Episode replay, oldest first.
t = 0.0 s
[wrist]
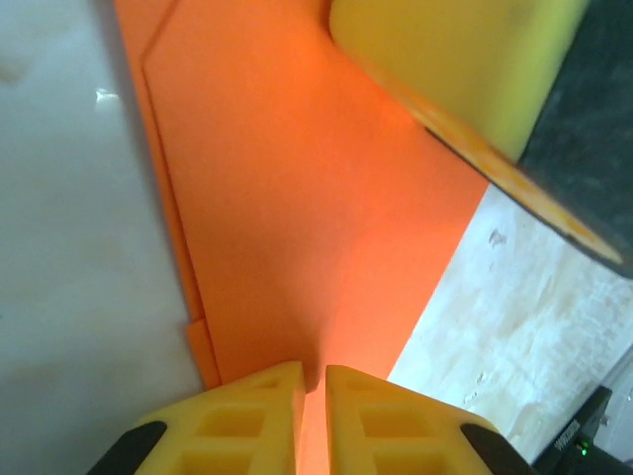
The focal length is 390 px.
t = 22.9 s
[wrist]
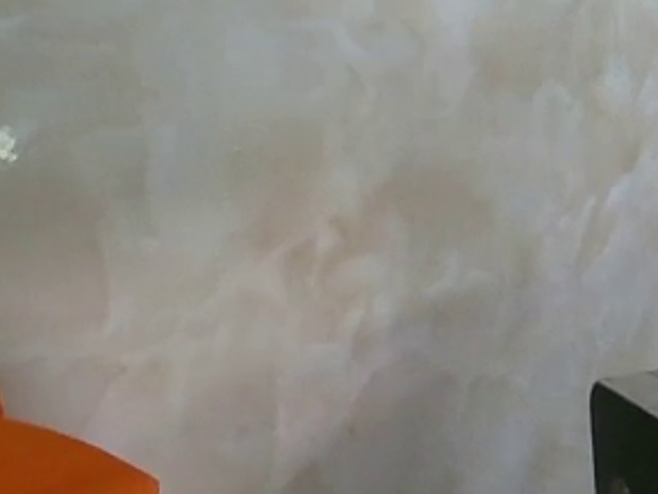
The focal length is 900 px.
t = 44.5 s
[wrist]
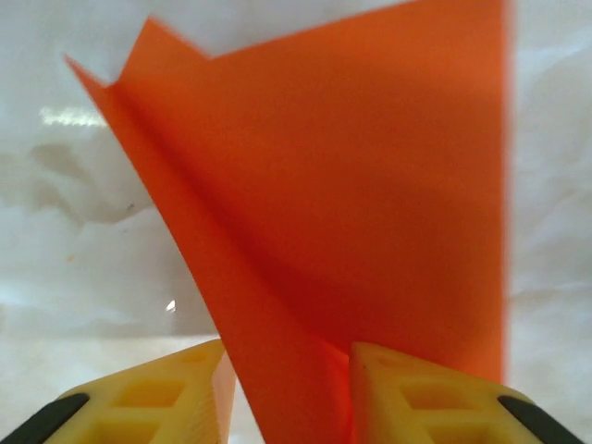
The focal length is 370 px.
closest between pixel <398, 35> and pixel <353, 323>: pixel <398, 35>
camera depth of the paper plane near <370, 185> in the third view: 9.2 cm
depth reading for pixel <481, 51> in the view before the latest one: 19.0 cm
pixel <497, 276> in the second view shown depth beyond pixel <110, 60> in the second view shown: 8.4 cm
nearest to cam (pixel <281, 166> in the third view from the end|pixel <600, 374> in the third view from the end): pixel <281, 166> in the third view from the end
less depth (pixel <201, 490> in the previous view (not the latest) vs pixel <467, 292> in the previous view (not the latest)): pixel <201, 490> in the previous view (not the latest)
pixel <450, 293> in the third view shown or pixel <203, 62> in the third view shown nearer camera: pixel <203, 62> in the third view shown
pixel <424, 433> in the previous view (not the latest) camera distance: 18.7 cm
